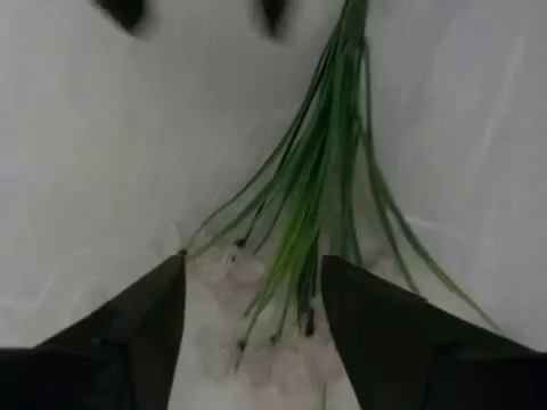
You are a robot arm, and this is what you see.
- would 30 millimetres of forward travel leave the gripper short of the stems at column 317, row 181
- yes
